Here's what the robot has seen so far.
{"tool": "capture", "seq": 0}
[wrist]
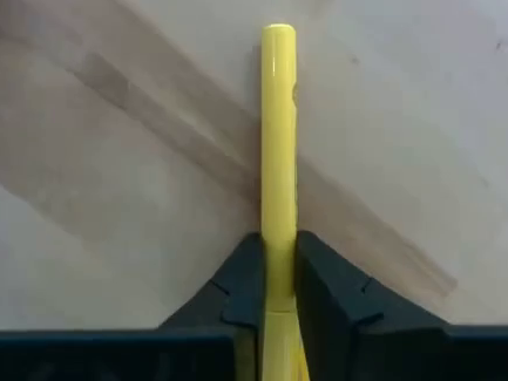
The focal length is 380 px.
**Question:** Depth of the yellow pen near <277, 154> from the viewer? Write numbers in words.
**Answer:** Ninety-two millimetres.

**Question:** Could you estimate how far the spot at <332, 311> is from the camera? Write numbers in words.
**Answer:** Sixty-nine millimetres.

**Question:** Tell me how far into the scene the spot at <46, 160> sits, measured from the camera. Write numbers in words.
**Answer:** Ninety millimetres.

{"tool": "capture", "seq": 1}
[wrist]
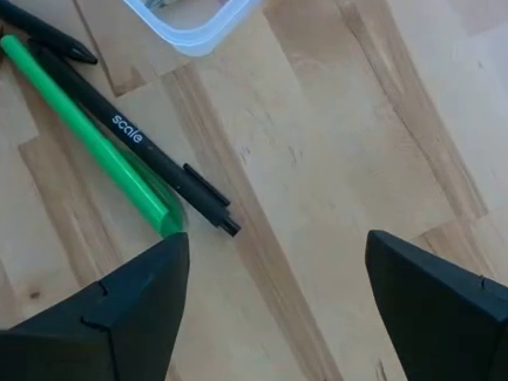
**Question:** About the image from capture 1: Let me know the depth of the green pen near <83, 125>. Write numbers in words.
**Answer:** One hundred eighty-eight millimetres.

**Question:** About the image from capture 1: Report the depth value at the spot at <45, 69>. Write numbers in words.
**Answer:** One hundred ninety-four millimetres.

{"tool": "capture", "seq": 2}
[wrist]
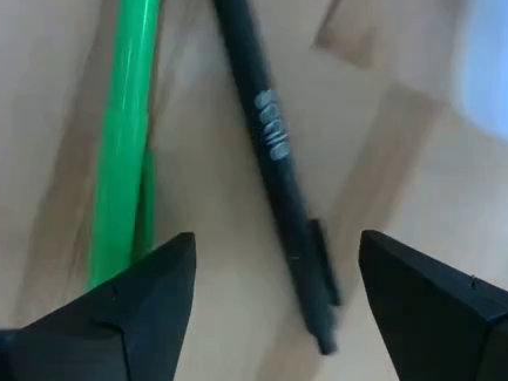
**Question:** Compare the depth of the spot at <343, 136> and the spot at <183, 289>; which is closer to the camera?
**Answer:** The spot at <183, 289>.

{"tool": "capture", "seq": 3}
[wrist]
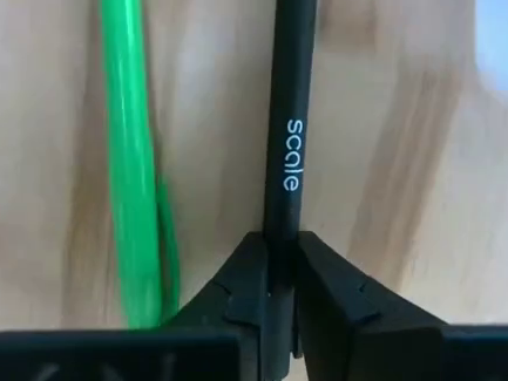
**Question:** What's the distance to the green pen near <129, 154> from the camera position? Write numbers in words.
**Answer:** Ninety-six millimetres.

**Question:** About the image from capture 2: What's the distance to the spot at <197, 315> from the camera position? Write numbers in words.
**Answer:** One hundred eighteen millimetres.

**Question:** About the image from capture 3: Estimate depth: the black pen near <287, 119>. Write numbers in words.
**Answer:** Ninety-five millimetres.

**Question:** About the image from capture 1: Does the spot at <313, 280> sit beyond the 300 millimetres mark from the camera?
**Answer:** No.

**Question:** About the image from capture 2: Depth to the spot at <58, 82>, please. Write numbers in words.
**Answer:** One hundred millimetres.

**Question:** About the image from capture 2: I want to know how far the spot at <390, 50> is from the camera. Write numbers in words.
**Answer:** One hundred nine millimetres.

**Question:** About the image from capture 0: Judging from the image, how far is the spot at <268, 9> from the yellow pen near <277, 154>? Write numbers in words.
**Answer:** Thirty-five millimetres.

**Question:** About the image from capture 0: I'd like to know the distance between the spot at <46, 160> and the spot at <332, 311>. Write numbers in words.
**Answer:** Seventy-three millimetres.

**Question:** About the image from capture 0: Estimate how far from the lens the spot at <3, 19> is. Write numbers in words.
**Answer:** Eighty-five millimetres.

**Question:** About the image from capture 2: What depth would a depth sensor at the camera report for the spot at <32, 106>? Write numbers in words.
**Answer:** One hundred one millimetres.

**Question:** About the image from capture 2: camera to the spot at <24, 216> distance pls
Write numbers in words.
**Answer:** One hundred six millimetres.

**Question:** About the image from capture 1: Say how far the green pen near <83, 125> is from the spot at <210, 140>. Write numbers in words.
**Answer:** Sixty-three millimetres.

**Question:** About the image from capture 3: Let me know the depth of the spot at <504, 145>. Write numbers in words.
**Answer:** One hundred eight millimetres.

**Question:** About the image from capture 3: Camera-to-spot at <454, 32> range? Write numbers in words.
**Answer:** One hundred millimetres.

